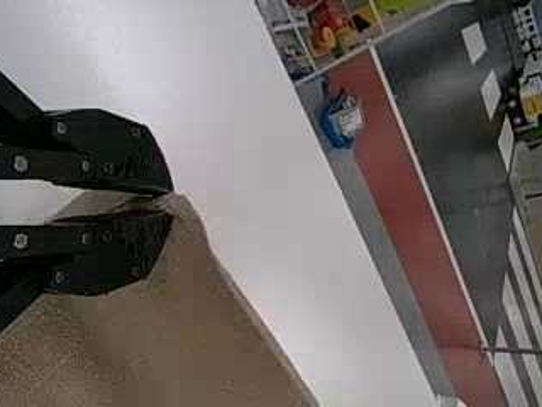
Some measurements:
**Using depth, how far is the point at <295, 119> from the point at <356, 185>?**
Roughly 6 feet

**Is the point at <439, 126> or is the point at <315, 100> the farther one from the camera?**
The point at <439, 126>

**What is the depth separation between the point at <349, 66> and the point at <519, 167>, the farther of the two?**
Roughly 13 feet

**Along the viewing direction, how far away is the point at <419, 177>?**
Roughly 9 feet

**What's the camera's distance to the point at <356, 185>?**
Roughly 7 feet

